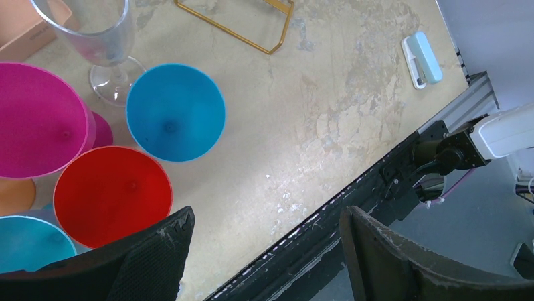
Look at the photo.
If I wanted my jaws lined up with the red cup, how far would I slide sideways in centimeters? left: 16.1 centimeters
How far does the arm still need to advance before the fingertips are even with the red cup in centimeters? 5.5 centimeters
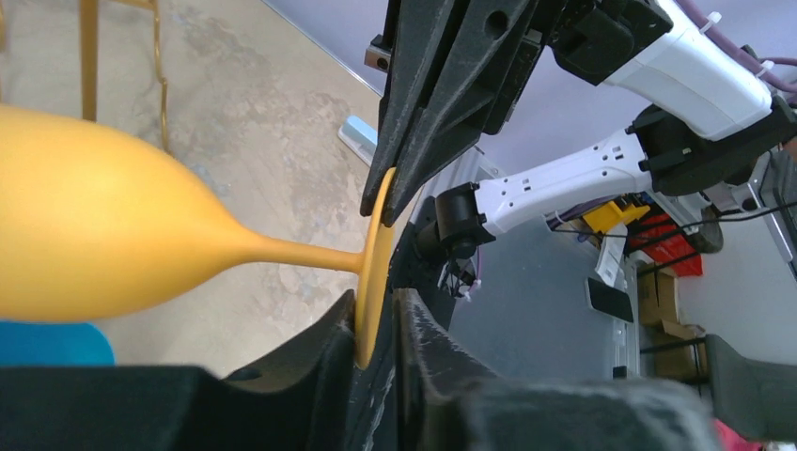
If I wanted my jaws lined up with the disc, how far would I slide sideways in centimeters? left: 0.2 centimeters
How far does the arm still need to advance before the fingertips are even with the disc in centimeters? 0.8 centimeters
